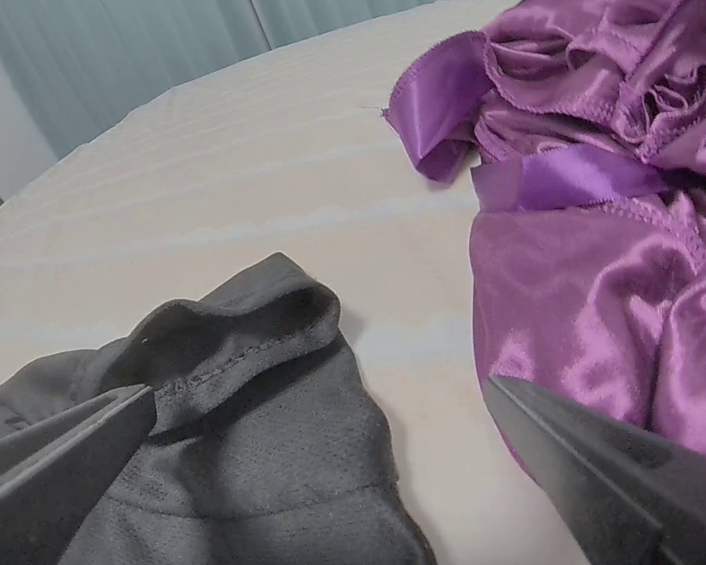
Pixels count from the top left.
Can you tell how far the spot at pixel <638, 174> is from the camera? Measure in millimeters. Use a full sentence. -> The range from the camera to the spot at pixel <638, 174> is 88 mm.
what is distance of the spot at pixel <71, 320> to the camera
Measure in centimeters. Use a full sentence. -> In camera coordinates, the spot at pixel <71, 320> has a depth of 18 cm.
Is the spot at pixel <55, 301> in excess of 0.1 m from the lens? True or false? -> True
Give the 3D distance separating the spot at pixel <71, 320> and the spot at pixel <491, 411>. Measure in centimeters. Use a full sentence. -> The spot at pixel <71, 320> and the spot at pixel <491, 411> are 22 cm apart.
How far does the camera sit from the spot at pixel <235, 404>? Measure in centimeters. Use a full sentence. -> The distance between the lens and the spot at pixel <235, 404> is 11 cm.
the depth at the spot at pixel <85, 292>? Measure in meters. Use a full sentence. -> Seen from the camera, the spot at pixel <85, 292> lies at a depth of 0.20 m.
